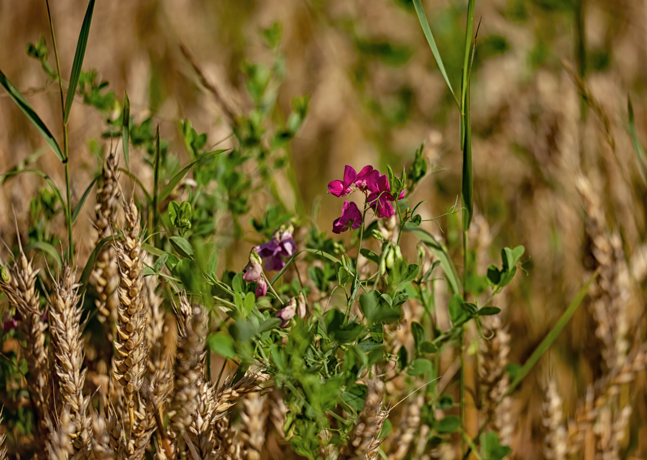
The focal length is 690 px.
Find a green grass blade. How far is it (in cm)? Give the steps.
Pixel: (551, 335)
Edge pixels: (507, 393), (598, 270)
Size in the image = sqrt((598 - 507)^2 + (393 - 270)^2) = 153 px
True size: about 6.9 cm
Distance = focal length * true size / size in the image = 690 * 6.9 / 153 = 31.1 cm
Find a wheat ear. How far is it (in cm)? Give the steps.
Pixel: (130, 312)
Edge pixels: (130, 202), (132, 427)
Size in the image = sqrt((132 - 130)^2 + (427 - 202)^2) = 225 px
True size: about 7.8 cm
Distance = focal length * true size / size in the image = 690 * 7.8 / 225 = 23.9 cm
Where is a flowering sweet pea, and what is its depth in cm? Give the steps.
Pixel: (255, 273)
Edge pixels: (251, 248), (260, 296)
Size in the image = sqrt((260 - 251)^2 + (296 - 248)^2) = 49 px
True size: about 1.7 cm
Distance = focal length * true size / size in the image = 690 * 1.7 / 49 = 23.9 cm
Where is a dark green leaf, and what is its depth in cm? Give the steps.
Pixel: (126, 130)
Edge pixels: (124, 90), (128, 170)
Size in the image = sqrt((128 - 124)^2 + (170 - 90)^2) = 80 px
True size: about 3.1 cm
Distance = focal length * true size / size in the image = 690 * 3.1 / 80 = 26.7 cm
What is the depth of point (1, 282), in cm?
25.0
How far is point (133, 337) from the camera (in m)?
0.241
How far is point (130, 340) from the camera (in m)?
0.241
